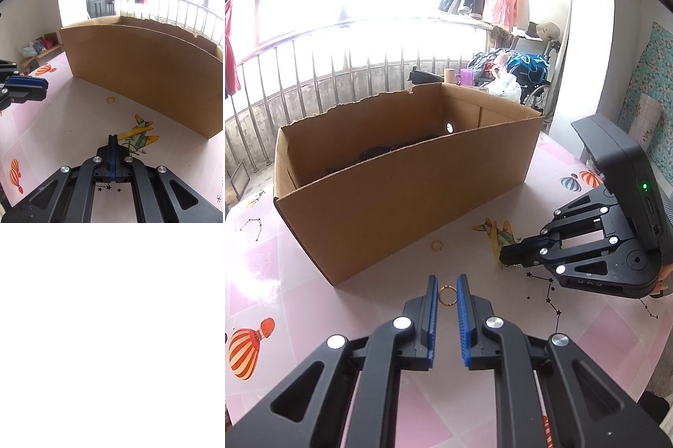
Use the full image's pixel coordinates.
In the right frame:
[request] quick check: the point at column 459, row 377 or the point at column 341, row 321 closer to cam?
[reply] point at column 459, row 377
[request] What is the distance between the camera and the point at column 575, row 315? Give it in millimeters. Leave out the unit.
[reply] 174
[request] distance camera the point at column 435, row 70
Give it in millimeters. Leave out the unit.
[reply] 1597
[request] how far away is the point at column 495, row 120 from the camera in this shot
Give it in millimeters. Leave out the unit.
[reply] 297
[request] Depth reading at the point at column 398, row 189? Give it in millimeters. Leave out the unit.
[reply] 163
[request] At what distance from the camera does the point at column 446, row 58 appear? Give it in millimeters. Leave out the unit.
[reply] 1545
[request] what is distance between the point at column 398, row 189 and the point at column 575, row 315
Give it in millimeters. Leave out the unit.
[reply] 209
